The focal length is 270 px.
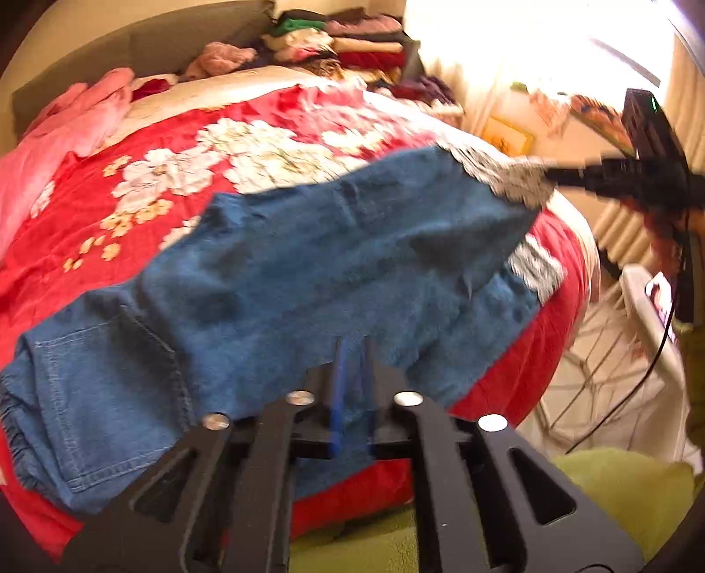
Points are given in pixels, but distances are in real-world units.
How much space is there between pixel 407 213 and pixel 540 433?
806 mm

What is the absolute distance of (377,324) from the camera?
0.171 meters

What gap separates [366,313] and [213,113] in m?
0.473

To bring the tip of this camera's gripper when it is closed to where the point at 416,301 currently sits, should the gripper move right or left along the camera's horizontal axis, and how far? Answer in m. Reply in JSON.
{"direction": "right", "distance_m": 0.045}

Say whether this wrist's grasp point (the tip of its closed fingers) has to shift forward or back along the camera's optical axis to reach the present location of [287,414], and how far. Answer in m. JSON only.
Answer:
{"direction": "back", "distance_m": 0.063}

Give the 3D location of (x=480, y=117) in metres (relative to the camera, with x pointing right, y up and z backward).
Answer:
(0.783, 0.997, -1.300)

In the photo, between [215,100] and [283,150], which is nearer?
[283,150]

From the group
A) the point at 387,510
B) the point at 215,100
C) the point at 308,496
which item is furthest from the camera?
the point at 215,100

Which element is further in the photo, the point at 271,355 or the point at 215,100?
the point at 215,100

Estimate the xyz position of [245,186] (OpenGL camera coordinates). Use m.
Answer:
(-0.113, 0.101, -0.261)

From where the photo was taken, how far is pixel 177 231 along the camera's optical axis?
0.696ft

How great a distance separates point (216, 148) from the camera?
316 mm

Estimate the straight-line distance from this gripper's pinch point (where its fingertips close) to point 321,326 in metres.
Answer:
0.041

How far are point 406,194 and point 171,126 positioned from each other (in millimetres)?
467

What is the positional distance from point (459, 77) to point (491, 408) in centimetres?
198.3

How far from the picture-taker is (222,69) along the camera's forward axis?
3.536ft

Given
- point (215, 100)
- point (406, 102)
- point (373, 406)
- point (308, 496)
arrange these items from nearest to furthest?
point (373, 406) → point (308, 496) → point (215, 100) → point (406, 102)

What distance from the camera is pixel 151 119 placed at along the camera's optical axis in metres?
0.542

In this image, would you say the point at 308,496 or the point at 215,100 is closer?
the point at 308,496

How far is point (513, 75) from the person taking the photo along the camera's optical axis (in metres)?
1.055

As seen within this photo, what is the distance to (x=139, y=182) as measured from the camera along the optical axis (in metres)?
0.250

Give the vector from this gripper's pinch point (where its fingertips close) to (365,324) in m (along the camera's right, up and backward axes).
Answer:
(0.009, 0.007, -0.040)

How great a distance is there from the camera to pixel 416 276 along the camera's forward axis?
0.641 ft

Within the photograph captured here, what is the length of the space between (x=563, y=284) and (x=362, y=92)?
56.8 centimetres

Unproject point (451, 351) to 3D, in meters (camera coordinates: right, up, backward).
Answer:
(0.068, -0.048, -0.171)

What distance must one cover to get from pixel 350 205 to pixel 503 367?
184 mm

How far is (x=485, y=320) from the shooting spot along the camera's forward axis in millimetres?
192
